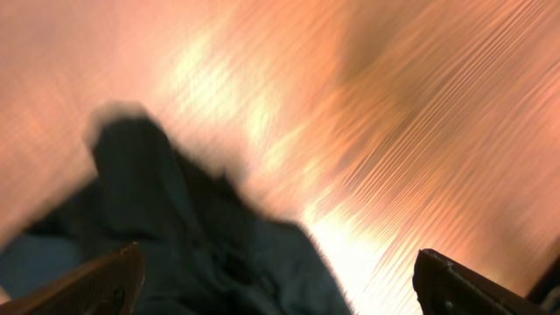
Operator: If you stretched a string from point (101, 51) straight to point (24, 247), how long would it be? Roughly is fine. Reply in plain English.
Robot: The distance is about 17 centimeters.
Operator: Tell me the distance between point (389, 262) and point (119, 168). Roughly is fine. Reply in plain English.
Robot: Close to 28 centimeters.
Operator: Give me the direct distance from point (146, 142) to point (283, 302). Roughly is fine. Reply in plain English.
Robot: It comes to 20 centimeters.
